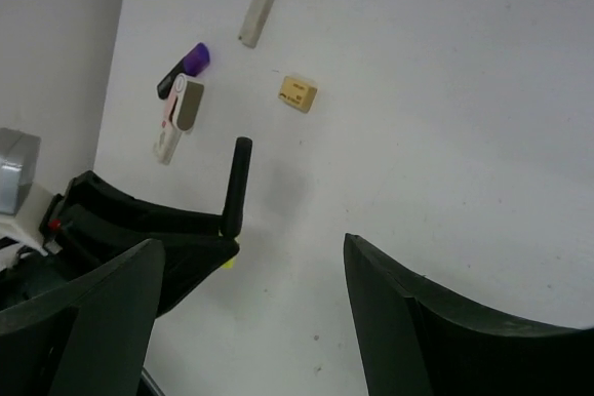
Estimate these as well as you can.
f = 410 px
Estimate how much forward motion is left before the fingertips draw level with the purple marker located at (189,65). A rough figure will do.
~34 centimetres
